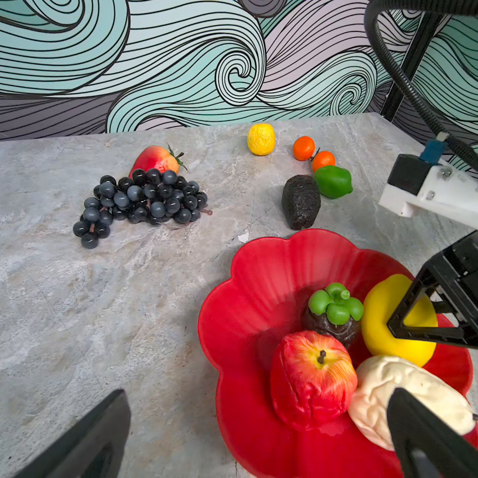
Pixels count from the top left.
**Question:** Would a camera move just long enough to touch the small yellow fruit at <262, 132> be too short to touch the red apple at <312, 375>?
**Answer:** No

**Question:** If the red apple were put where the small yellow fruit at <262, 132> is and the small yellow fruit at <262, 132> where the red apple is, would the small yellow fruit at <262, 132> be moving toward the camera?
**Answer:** Yes

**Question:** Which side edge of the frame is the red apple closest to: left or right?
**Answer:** Right

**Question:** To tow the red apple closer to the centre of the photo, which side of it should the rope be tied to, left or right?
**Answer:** Left

